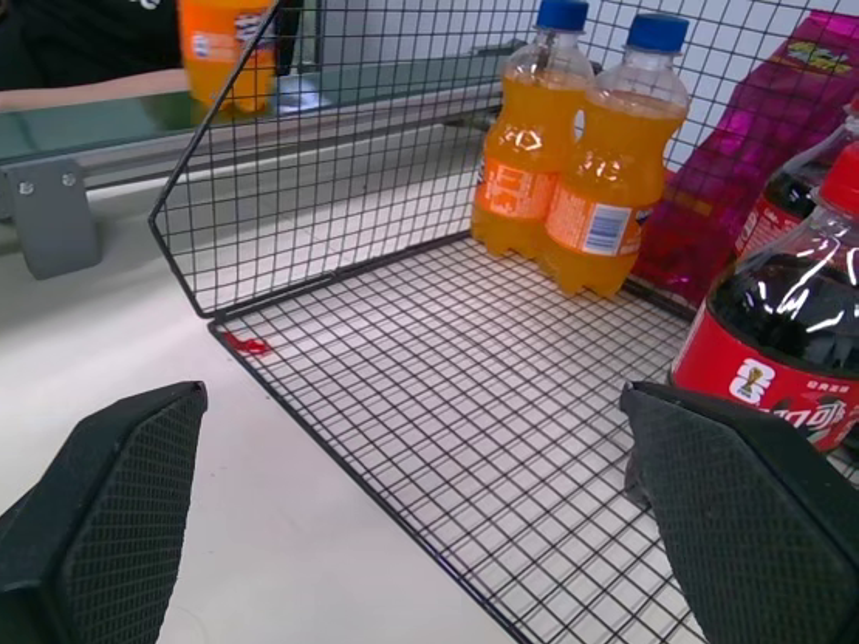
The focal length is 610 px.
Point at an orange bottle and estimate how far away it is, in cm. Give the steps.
Location: (609, 189)
Edge pixels: (579, 141), (664, 168)
Size in the image = √((664 − 579)² + (168 − 141)²) = 89 px
Actual size ≈ 5.2 cm
Distance from the camera = focal length × actual size / size in the image = 610 × 5.2 / 89 = 35.6 cm
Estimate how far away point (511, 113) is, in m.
0.394
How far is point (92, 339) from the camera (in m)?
0.331
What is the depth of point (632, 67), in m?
0.336
